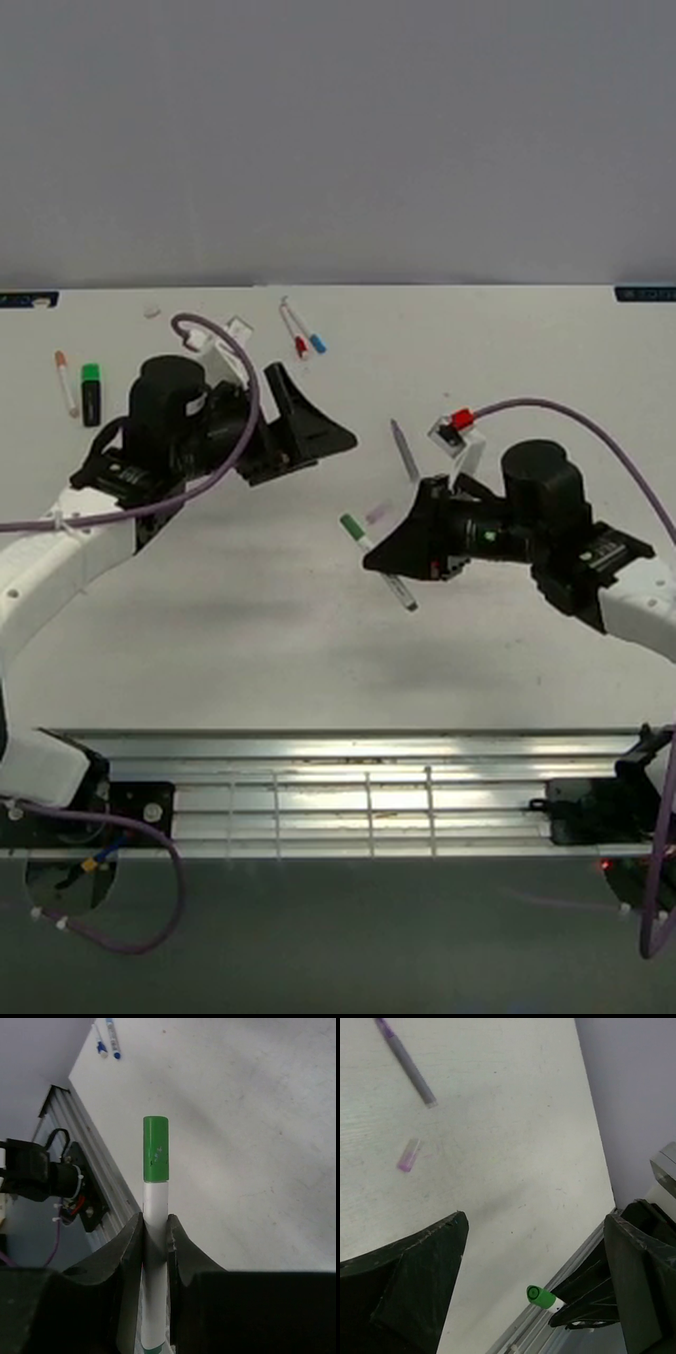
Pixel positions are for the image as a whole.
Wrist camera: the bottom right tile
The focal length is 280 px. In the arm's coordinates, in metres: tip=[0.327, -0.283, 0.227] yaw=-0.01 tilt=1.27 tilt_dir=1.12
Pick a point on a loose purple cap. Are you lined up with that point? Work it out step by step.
Loose purple cap: pixel (409, 1154)
Spot straight below the gripper: (369, 1224)
Offset right in the image ≈ 0.032 m
Offset up in the image ≈ 0.078 m
Image right, in the arm's axes = (cos(yaw), sin(yaw)) = (cos(-0.01), sin(-0.01)) = (1.000, -0.010)
Image up, in the arm's axes = (-sin(yaw), cos(yaw)) = (0.010, 1.000)
Move = offset right × image right + offset up × image up = 0.032 × (1.000, -0.010) + 0.078 × (0.010, 1.000) = (0.033, 0.078) m
Target = tip + move = (0.327, -0.283) + (0.033, 0.078) = (0.360, -0.205) m
Distance to move = √(0.033² + 0.078²) = 0.085 m
Lined up (within 0.02 m)? 0.085 ≥ 0.02, so no
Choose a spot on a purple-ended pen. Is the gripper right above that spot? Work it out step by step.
Purple-ended pen: pixel (406, 1062)
Spot straight below the gripper: (369, 1224)
Offset right in the image ≈ 0.015 m
Offset up in the image ≈ 0.179 m
Image right, in the arm's axes = (cos(yaw), sin(yaw)) = (cos(-0.01), sin(-0.01)) = (1.000, -0.010)
Image up, in the arm's axes = (-sin(yaw), cos(yaw)) = (0.010, 1.000)
Move = offset right × image right + offset up × image up = 0.015 × (1.000, -0.010) + 0.179 × (0.010, 1.000) = (0.017, 0.179) m
Target = tip + move = (0.327, -0.283) + (0.017, 0.179) = (0.344, -0.104) m
Distance to move = √(0.017² + 0.179²) = 0.180 m
Lined up (within 0.02 m)? 0.180 ≥ 0.02, so no
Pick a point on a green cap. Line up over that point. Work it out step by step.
Green cap: pixel (540, 1297)
Spot straight below the gripper: (369, 1224)
Offset right in the image ≈ 0.045 m
Offset up in the image ≈ -0.054 m
Image right, in the arm's axes = (cos(yaw), sin(yaw)) = (cos(-0.01), sin(-0.01)) = (1.000, -0.010)
Image up, in the arm's axes = (-sin(yaw), cos(yaw)) = (0.010, 1.000)
Move = offset right × image right + offset up × image up = 0.045 × (1.000, -0.010) + (-0.054) × (0.010, 1.000) = (0.044, -0.054) m
Target = tip + move = (0.327, -0.283) + (0.044, -0.054) = (0.371, -0.337) m
Distance to move = √(0.044² + (-0.054)²) = 0.070 m
Lined up before moving (within 0.02 m)? 0.070 ≥ 0.02, so no
